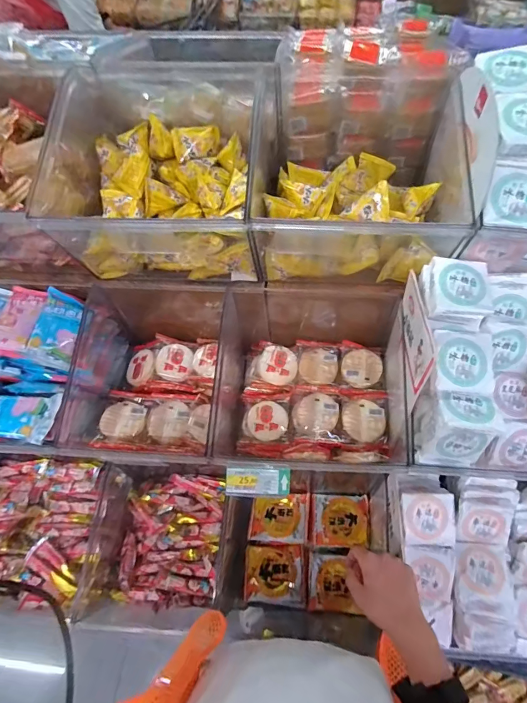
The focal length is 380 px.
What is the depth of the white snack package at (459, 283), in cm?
54.5
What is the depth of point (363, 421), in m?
0.666
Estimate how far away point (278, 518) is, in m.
0.827
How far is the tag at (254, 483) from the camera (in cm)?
55.4
